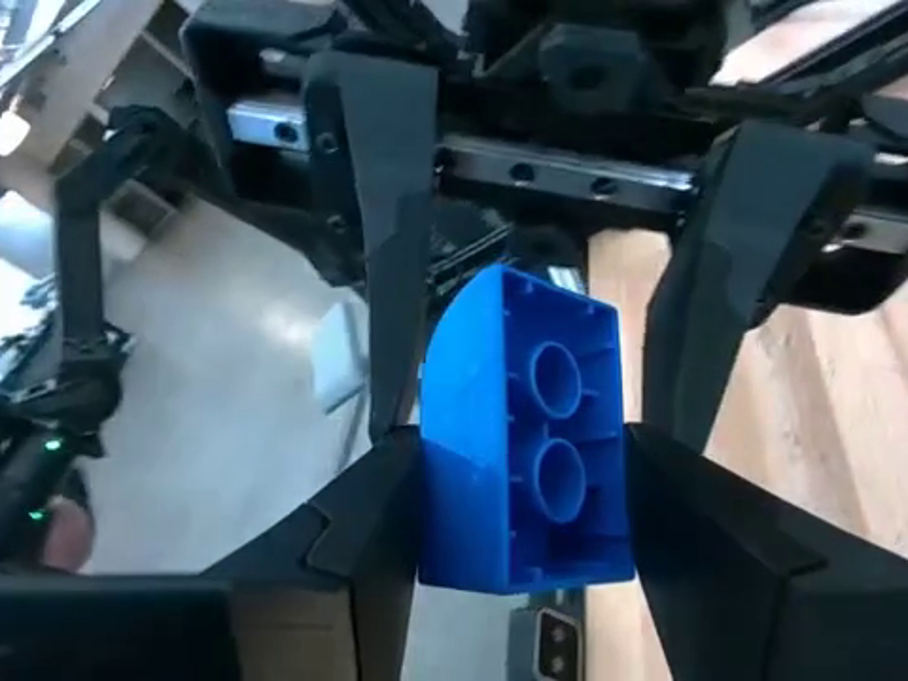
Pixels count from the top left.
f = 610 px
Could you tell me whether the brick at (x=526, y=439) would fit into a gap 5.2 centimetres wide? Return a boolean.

True

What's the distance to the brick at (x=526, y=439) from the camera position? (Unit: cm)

10 centimetres or so.

